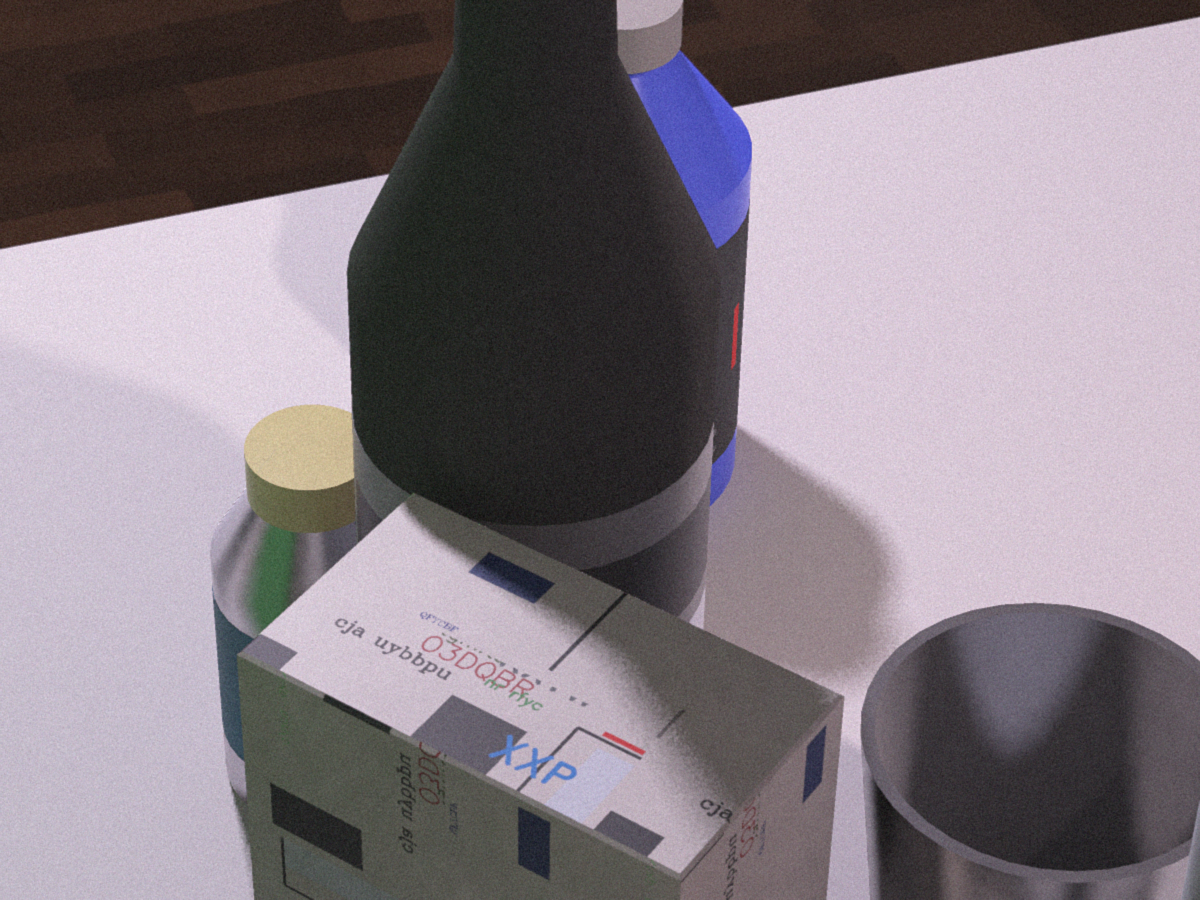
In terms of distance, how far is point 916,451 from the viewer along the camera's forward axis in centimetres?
94.8

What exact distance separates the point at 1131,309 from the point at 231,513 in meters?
0.311

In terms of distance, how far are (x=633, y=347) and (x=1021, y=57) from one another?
44.6cm

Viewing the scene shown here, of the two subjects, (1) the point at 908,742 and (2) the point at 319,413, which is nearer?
(1) the point at 908,742

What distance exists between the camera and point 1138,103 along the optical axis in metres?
1.075

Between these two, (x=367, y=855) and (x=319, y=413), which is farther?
(x=319, y=413)

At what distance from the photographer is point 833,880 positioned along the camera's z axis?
32.62 inches

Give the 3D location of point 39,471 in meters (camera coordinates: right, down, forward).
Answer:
(-0.151, 0.006, 0.935)

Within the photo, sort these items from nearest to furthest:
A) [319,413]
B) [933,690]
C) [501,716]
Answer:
[501,716] → [933,690] → [319,413]

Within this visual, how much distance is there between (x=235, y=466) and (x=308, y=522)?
157 millimetres

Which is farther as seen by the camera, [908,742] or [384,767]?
[908,742]

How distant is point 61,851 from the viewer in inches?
32.72

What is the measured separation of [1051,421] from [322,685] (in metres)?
0.358

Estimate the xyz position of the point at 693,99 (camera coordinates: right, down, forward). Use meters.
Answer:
(0.023, -0.087, 0.859)

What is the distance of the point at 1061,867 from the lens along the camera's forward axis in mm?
777

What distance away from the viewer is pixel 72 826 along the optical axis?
83.7 cm

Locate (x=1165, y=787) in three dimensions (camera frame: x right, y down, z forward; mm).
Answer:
(122, 73, 745)

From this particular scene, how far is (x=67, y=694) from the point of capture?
0.871 m

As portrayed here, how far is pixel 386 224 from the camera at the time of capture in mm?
685

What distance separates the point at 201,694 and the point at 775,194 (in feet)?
0.862

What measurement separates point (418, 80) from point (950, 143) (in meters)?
1.500

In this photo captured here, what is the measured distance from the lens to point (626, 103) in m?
0.670

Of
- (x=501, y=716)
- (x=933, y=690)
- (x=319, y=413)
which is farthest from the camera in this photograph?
(x=319, y=413)
